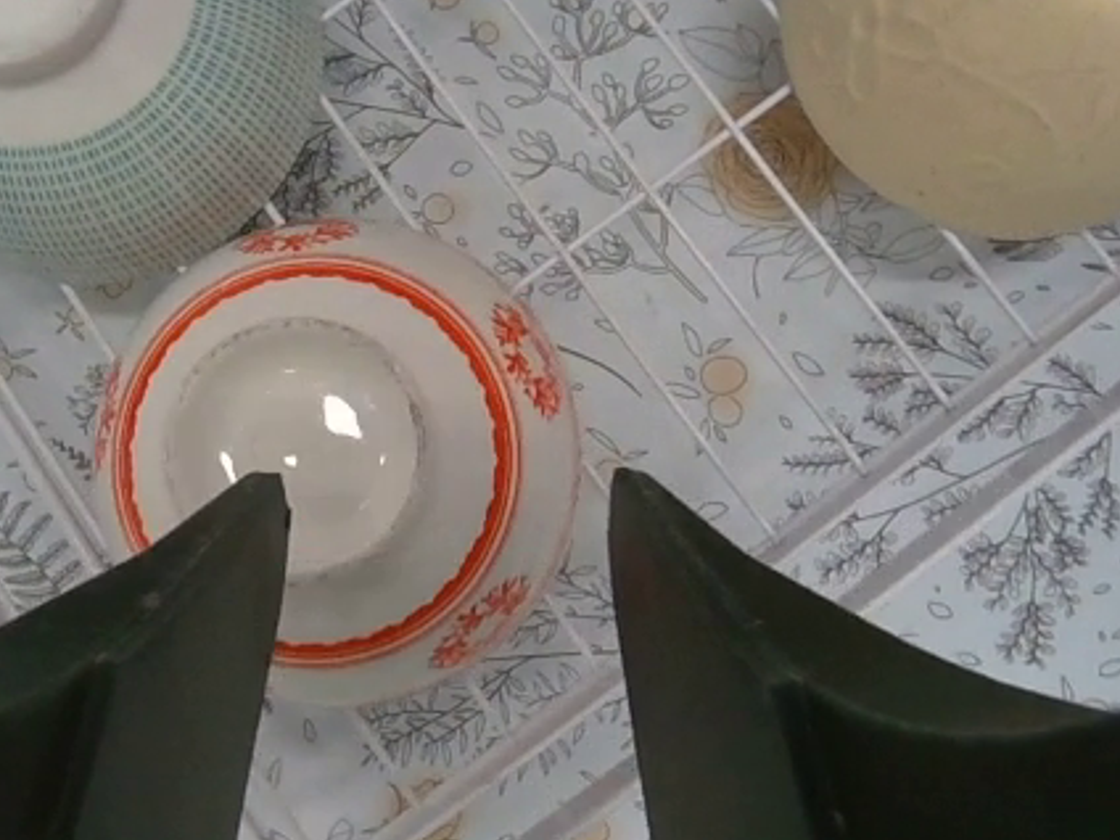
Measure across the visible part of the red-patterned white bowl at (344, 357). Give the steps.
Actual span ≈ 10.0 cm
Edges: (162, 297), (531, 604)
Span in pixels = √((531 - 162)² + (604 - 297)²) = 480 px
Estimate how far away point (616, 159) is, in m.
0.30
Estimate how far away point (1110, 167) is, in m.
0.22
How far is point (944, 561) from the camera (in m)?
0.29
